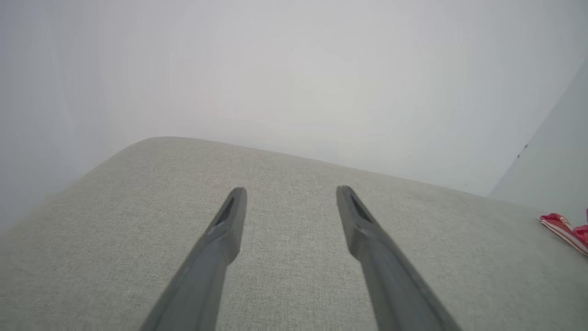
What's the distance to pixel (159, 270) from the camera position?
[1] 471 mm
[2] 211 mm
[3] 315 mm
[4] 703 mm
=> [2] 211 mm
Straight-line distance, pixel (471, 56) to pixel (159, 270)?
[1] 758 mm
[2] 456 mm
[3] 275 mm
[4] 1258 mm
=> [1] 758 mm
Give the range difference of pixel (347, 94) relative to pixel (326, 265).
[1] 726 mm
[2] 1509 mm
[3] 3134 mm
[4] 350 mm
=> [4] 350 mm
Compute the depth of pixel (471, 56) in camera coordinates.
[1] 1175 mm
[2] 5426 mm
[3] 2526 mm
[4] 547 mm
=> [4] 547 mm
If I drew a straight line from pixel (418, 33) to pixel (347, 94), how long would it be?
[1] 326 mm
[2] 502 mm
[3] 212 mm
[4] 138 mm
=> [3] 212 mm
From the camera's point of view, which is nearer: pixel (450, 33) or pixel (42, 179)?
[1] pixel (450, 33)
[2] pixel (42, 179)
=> [1] pixel (450, 33)
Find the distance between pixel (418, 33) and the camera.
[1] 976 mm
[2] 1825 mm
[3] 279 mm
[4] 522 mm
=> [4] 522 mm
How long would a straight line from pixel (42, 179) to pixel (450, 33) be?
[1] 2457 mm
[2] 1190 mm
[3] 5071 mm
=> [2] 1190 mm
